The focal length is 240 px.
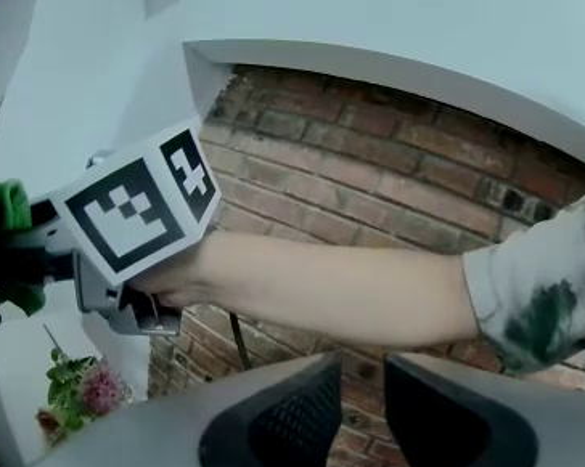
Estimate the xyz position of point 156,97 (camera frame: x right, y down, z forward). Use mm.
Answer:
(-321, -297, 506)

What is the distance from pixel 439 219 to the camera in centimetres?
37.6

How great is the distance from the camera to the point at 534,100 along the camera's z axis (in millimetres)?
192

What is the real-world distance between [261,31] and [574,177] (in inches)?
25.86

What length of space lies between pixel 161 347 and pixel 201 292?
0.616m

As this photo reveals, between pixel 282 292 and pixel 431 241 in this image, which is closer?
pixel 282 292

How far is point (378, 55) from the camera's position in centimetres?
29.6

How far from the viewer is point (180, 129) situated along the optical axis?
0.155m

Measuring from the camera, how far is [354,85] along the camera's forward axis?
453 millimetres

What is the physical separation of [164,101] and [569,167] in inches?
34.47

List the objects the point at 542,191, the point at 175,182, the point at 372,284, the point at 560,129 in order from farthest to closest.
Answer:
the point at 542,191
the point at 560,129
the point at 372,284
the point at 175,182

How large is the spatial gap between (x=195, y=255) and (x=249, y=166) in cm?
40.4

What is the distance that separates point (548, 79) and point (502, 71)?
0.074 meters

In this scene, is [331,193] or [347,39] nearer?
[347,39]

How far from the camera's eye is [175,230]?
14.6cm

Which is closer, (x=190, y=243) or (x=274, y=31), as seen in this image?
(x=190, y=243)

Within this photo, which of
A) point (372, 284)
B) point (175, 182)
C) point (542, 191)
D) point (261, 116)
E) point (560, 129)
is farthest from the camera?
point (261, 116)

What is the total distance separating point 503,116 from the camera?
26.2cm

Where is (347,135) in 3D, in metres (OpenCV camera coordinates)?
(0.103, -0.197, 0.455)

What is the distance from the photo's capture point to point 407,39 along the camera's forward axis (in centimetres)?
26.3

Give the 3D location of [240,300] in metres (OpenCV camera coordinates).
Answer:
(-0.042, 0.053, 0.196)

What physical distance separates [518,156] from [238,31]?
58.6cm

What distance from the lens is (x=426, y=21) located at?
0.248 m
